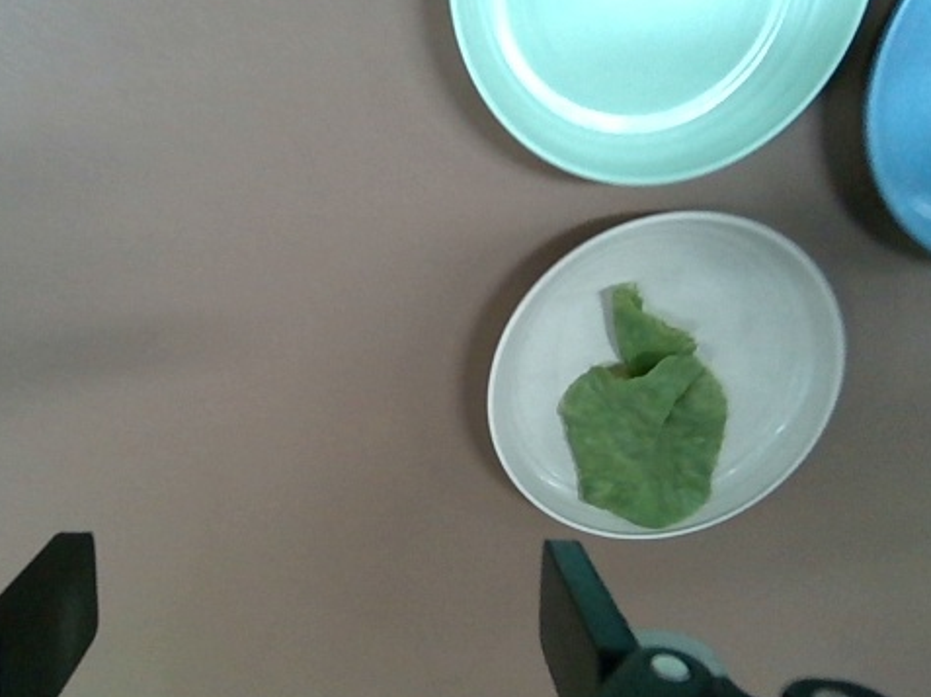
Input: Compared with the wrinkled green lettuce at <645, 418>, is the blue plate at <928, 90> further right or left in the photo?
Output: right
Input: Is the wrinkled green lettuce at <645, 418> narrow enough to fit in a gripper that opens to 5 cm?
Output: No
Input: To place the blue plate at <928, 90> at the wrinkled green lettuce at <645, 418>, would a person move it down or up in the picture?
Output: down
